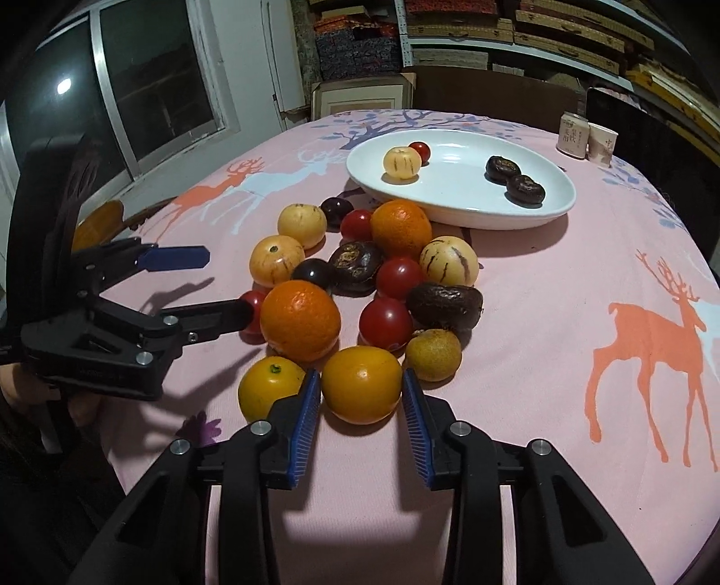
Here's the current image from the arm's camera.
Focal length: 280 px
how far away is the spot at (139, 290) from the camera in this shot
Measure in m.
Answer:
It's 0.225 metres away.
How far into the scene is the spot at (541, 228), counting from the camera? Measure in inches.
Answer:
About 8.6 inches from the camera.
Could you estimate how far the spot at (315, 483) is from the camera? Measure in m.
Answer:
It's about 0.109 metres away.
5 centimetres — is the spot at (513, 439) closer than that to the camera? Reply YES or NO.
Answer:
NO
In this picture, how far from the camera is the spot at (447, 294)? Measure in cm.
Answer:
The camera is 13.5 centimetres from the spot at (447, 294).
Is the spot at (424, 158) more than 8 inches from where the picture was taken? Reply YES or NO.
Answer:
YES
